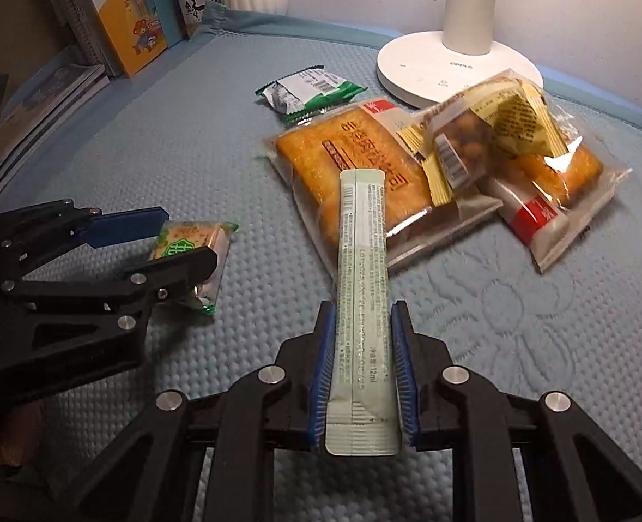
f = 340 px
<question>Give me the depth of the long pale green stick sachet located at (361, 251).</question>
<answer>I'd say 13.4 cm.</answer>
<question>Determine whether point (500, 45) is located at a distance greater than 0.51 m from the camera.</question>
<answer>No.</answer>
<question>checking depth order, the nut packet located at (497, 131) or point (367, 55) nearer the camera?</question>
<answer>the nut packet located at (497, 131)</answer>
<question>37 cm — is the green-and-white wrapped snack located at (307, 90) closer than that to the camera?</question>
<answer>Yes.</answer>
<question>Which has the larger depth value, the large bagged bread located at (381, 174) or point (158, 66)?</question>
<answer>Farther: point (158, 66)</answer>
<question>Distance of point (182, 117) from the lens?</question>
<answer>Its depth is about 28.5 cm.</answer>
